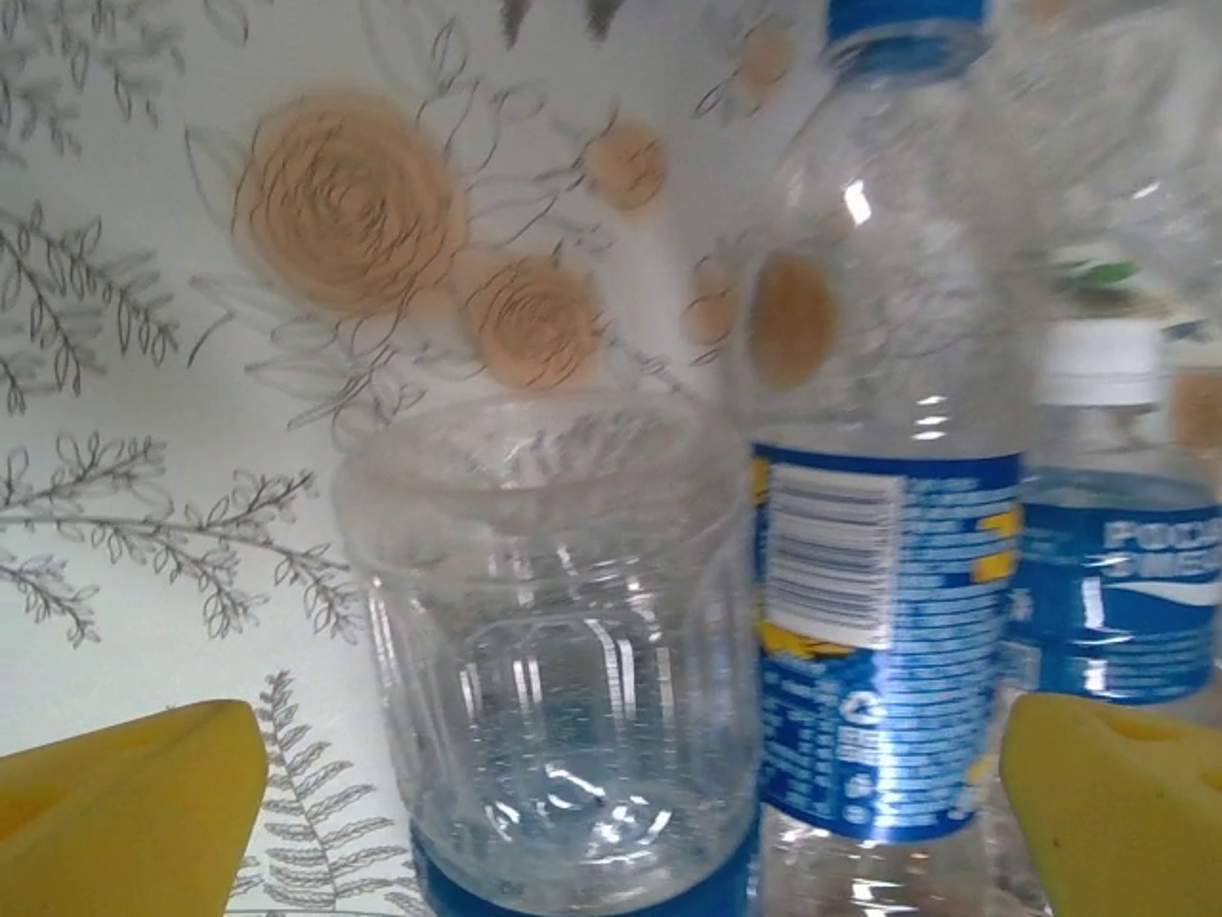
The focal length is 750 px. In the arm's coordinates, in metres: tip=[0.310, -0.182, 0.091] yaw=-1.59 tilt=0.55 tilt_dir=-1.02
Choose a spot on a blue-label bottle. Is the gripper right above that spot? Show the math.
Blue-label bottle: at (888, 574)
Spot straight below the gripper: (479, 581)
Gap right in the picture ≈ 0.064 m
Gap up in the picture ≈ 0.004 m
Picture right, in the arm's axes = (cos(yaw), sin(yaw)) = (cos(-1.59), sin(-1.59)) = (-0.019, -1.000)
Picture up, in the arm's axes = (-sin(yaw), cos(yaw)) = (1.000, -0.019)
Move = gap right * picture right + gap up * picture up = 0.064 * (-0.019, -1.000) + 0.004 * (1.000, -0.019) = (0.003, -0.064) m
Goal = tip + move = (0.310, -0.182) + (0.003, -0.064) = (0.313, -0.246) m
Length of the move = sqrt(0.003^2 + (-0.064)^2) = 0.064 m
Lined up (within 0.02 m)? 0.064 >= 0.02, so no
